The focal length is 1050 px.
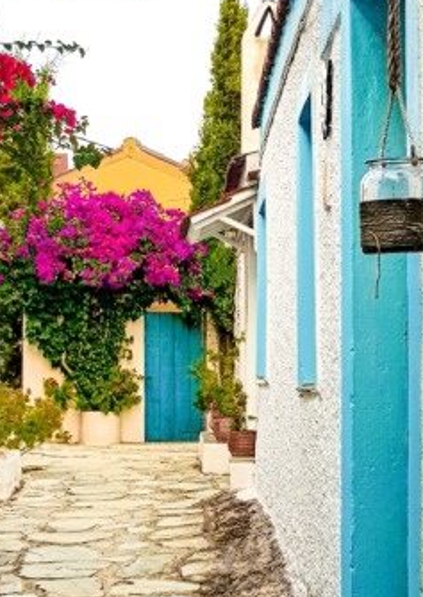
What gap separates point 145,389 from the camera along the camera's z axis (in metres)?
15.4

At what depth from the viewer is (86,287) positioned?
14.8 meters

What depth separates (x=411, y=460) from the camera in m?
2.52

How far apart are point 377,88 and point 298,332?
71.8 inches

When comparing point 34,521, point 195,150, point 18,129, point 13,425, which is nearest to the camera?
point 18,129

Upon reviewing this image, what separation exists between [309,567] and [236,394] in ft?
22.1

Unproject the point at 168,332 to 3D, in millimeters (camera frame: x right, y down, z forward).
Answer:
(-646, 507, 15689)

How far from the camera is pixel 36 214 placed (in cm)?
1461

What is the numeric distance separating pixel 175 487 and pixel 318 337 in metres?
6.11

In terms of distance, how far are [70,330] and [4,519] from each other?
6.54 metres

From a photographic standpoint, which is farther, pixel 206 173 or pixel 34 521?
pixel 206 173

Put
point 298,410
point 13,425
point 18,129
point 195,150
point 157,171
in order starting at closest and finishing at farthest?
point 298,410 < point 18,129 < point 13,425 < point 195,150 < point 157,171

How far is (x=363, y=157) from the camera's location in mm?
3405

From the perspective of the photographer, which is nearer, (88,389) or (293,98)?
(293,98)

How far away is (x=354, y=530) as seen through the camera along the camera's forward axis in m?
3.27

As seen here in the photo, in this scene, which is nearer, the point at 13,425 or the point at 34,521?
the point at 34,521

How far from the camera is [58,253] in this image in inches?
565

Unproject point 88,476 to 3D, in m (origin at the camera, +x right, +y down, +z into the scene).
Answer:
(-1.29, 1.87, 10.92)

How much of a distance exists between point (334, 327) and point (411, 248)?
1545 mm

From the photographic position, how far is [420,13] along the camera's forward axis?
8.04 ft

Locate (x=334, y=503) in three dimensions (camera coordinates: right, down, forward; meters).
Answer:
(0.43, 0.71, 3.68)

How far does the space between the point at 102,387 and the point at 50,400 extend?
81cm

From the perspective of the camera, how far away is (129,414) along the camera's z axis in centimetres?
1525
